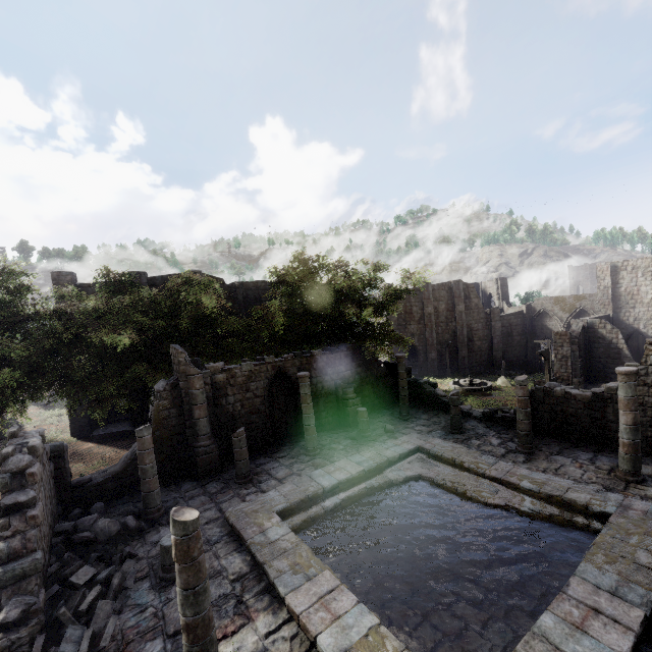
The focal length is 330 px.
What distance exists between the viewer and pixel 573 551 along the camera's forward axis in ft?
29.4

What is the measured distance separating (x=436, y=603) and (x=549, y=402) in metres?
11.7

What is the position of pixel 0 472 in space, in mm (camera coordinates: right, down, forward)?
(-8003, 3595, 8016)

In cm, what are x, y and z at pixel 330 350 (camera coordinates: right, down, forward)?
(28, 153, 2000)

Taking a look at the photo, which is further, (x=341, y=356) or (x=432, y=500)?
(x=341, y=356)

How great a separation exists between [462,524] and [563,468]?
5570 mm

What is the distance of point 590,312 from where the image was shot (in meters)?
39.4

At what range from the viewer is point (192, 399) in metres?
14.6

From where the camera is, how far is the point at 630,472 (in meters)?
11.5

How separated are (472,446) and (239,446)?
35.0 ft

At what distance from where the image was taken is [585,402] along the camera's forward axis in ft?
47.9

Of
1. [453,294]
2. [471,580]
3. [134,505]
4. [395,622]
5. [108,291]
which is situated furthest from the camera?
[453,294]

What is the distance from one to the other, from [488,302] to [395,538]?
162 ft

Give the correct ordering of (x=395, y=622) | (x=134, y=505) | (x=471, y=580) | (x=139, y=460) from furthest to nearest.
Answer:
(x=134, y=505), (x=139, y=460), (x=471, y=580), (x=395, y=622)

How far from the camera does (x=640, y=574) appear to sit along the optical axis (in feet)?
24.2

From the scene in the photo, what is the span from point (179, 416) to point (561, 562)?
14397 mm

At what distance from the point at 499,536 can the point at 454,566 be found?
2010mm

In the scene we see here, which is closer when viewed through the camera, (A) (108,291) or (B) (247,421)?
(B) (247,421)

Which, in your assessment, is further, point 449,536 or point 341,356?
point 341,356

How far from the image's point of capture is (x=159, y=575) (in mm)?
8953

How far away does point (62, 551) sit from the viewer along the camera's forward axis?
31.5 feet

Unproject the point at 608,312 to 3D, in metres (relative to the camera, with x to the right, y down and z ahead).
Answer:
(33.03, -1.61, 38.09)

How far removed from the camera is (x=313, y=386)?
19.0 metres
